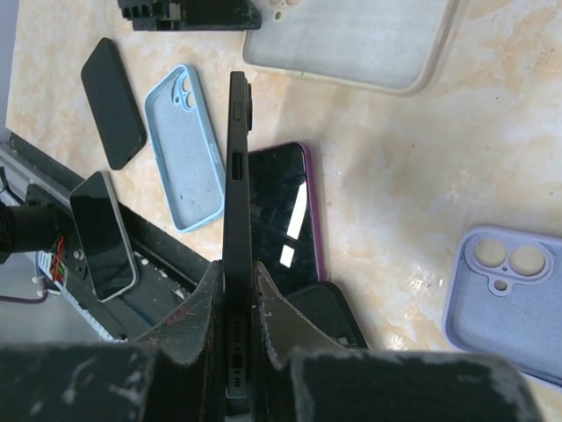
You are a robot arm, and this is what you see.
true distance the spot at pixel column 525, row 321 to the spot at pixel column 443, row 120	12.2 cm
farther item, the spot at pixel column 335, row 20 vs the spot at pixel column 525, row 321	The spot at pixel column 335, row 20
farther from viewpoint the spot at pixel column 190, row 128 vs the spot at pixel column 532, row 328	The spot at pixel column 190, row 128
